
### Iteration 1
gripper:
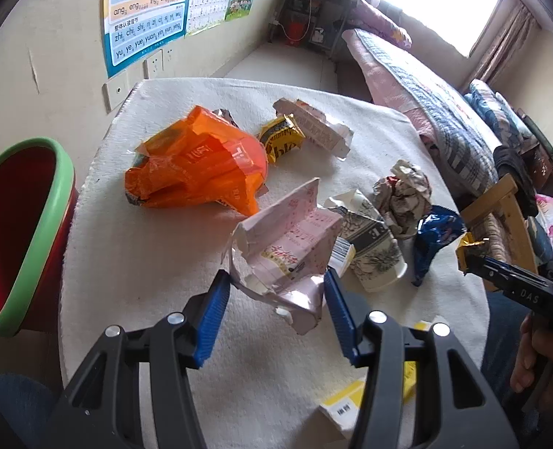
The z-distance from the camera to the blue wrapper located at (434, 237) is 191 mm.

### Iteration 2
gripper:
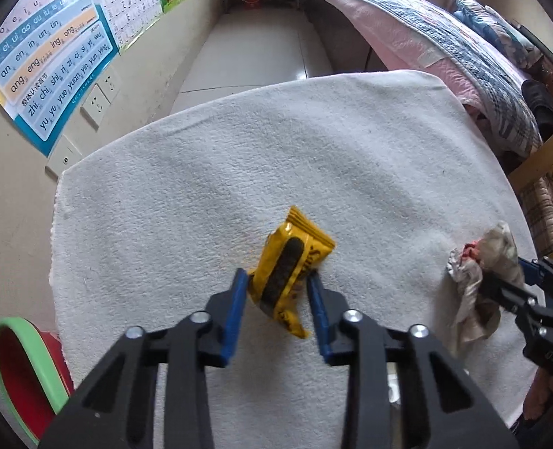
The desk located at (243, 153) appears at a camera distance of 173 mm.
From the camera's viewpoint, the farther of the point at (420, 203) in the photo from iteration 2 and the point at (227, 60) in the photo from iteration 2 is the point at (227, 60) in the photo from iteration 2.

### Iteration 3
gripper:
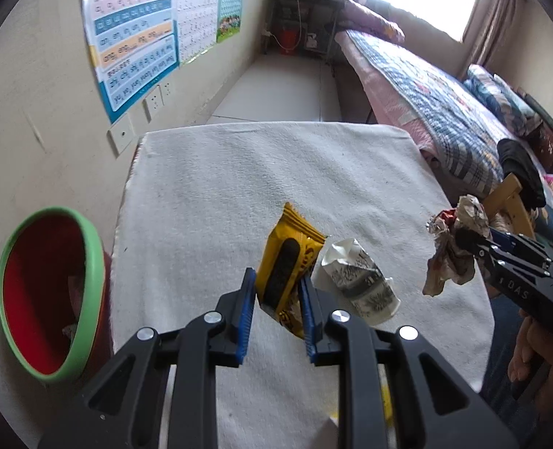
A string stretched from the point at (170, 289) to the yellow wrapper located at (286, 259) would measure 166 mm.

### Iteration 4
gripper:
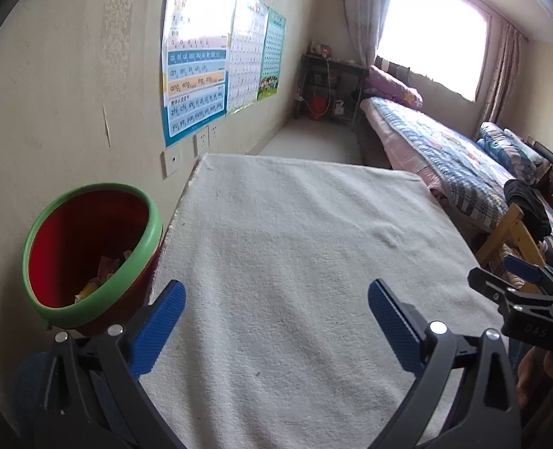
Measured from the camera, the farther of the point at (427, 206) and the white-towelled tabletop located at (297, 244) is the point at (427, 206).
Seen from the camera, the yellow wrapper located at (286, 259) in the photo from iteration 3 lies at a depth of 102 mm.
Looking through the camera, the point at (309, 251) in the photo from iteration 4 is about 289 mm away.
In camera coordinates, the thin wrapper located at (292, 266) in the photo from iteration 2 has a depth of 105 mm.
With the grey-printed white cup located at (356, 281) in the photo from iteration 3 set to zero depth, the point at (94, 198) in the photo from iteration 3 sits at 228 mm.
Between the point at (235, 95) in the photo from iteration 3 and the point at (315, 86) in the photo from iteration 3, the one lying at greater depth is the point at (315, 86) in the photo from iteration 3.
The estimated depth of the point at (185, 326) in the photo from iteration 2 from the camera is 71 mm.
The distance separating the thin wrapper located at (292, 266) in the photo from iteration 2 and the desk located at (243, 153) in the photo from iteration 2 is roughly 108 mm.
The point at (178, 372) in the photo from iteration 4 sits 156 mm from the camera.
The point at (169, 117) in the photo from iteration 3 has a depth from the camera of 699 mm.
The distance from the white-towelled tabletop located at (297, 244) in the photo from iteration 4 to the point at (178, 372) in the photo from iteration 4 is 211 mm.
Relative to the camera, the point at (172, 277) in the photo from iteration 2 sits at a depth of 139 mm.
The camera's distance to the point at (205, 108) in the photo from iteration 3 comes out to 980 mm.
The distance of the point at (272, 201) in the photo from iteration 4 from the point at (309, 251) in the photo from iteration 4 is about 110 mm.
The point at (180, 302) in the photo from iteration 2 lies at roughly 134 mm from the camera.
